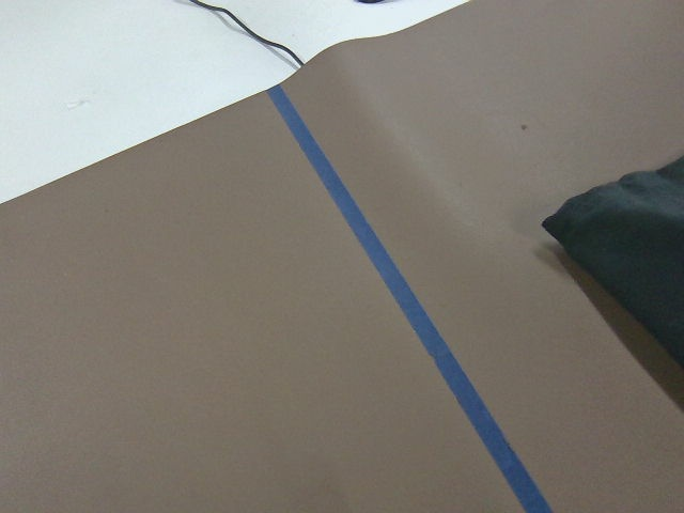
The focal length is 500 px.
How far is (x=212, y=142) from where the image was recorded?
32.4 cm

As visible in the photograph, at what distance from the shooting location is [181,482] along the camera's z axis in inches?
9.13

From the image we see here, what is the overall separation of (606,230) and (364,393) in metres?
0.152

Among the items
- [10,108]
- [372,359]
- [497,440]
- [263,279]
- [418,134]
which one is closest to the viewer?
[497,440]

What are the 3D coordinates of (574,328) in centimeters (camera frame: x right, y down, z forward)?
(11.5, 3.4, 24.6)

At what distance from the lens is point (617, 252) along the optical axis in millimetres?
255

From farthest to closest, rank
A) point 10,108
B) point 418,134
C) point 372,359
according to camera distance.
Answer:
1. point 10,108
2. point 418,134
3. point 372,359

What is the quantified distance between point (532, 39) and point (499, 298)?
0.646 ft

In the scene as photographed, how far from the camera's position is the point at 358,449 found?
0.231 meters

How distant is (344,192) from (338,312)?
0.075 meters

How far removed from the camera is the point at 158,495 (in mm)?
230

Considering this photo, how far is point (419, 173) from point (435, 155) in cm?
1.7

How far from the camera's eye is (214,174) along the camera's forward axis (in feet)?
1.023

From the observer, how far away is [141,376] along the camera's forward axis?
25.7cm

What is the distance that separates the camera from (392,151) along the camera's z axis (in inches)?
12.05

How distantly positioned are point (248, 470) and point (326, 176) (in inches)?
6.61

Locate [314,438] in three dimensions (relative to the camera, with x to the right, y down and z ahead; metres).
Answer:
(-0.013, 0.085, 0.235)

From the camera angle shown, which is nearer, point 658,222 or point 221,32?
point 658,222

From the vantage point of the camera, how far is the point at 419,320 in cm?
25.6

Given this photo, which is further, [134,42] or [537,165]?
[134,42]

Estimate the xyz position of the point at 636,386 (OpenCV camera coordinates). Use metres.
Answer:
(0.137, 0.059, 0.231)

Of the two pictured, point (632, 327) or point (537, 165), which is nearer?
point (632, 327)

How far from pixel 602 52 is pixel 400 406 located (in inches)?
10.56
